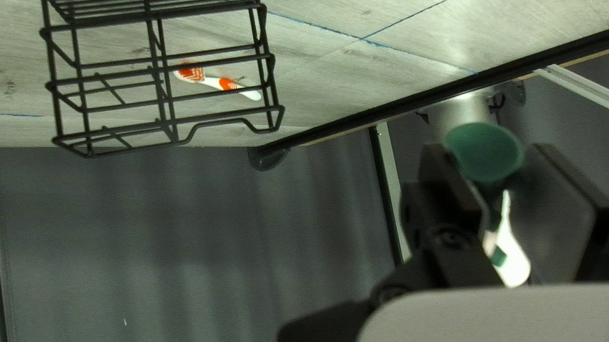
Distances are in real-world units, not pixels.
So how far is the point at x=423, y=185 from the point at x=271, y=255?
It's about 87.9 cm.
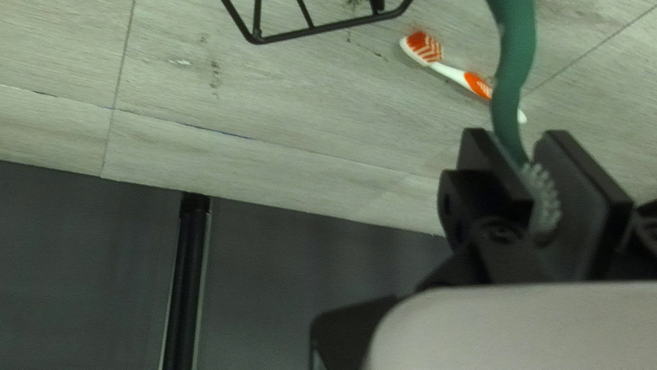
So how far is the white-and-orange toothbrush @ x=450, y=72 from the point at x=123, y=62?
It's about 24.5 cm.
